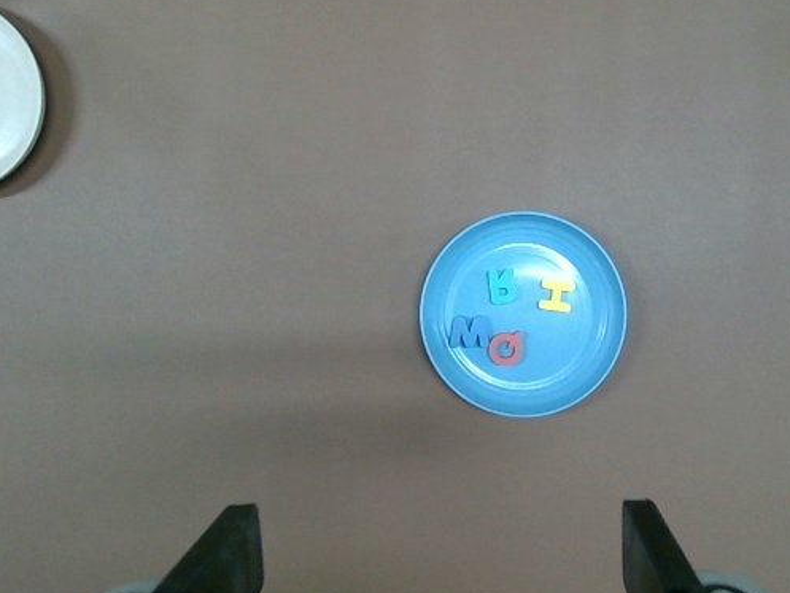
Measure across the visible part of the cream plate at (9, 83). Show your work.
Physical span ~ 15.8 cm
Edges: (9, 21), (9, 175)
Apparent span = 175 - 21 = 154 px
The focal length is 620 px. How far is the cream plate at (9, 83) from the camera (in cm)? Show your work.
Distance from the camera = focal length * physical span / apparent span = 620 * 15.8 / 154 = 63.6 cm
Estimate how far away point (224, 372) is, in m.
0.630
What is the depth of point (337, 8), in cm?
61.9
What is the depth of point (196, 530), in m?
0.634
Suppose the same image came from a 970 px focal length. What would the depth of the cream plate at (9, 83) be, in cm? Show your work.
Distance from the camera = focal length * physical span / apparent span = 970 * 15.8 / 154 = 99.5 cm
